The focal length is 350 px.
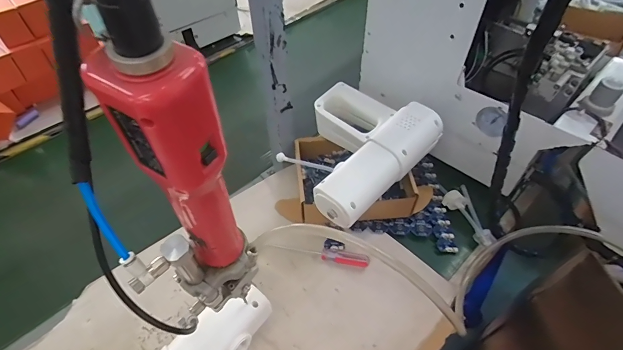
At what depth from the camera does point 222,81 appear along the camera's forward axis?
94.1 cm

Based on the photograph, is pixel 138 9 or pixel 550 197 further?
pixel 550 197

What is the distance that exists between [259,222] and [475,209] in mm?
323

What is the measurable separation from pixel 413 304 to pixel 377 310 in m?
0.046

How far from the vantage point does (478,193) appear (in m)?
0.553

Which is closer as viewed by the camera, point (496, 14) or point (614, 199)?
point (614, 199)

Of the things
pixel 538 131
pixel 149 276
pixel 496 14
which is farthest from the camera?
pixel 496 14

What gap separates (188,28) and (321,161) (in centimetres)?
54.3

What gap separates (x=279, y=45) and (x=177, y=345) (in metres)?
0.367

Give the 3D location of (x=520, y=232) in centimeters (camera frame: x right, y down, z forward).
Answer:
(25.7, 7.1, 44.2)

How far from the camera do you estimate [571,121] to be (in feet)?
1.487

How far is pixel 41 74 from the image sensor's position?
74.8 cm

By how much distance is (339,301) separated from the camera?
17.79 inches

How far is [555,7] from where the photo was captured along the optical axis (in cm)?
24.2

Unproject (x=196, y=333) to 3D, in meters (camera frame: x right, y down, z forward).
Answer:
(-0.120, 0.166, 0.353)

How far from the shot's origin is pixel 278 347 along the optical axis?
41.2cm

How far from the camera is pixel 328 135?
563mm

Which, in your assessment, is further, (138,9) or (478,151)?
(478,151)

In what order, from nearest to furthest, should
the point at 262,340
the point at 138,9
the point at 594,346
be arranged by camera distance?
the point at 138,9
the point at 262,340
the point at 594,346

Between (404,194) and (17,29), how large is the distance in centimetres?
82.6

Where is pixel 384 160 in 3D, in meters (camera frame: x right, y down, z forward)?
(0.094, -0.018, 0.457)

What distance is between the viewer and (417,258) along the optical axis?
482 mm

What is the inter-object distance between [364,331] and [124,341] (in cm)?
29.5
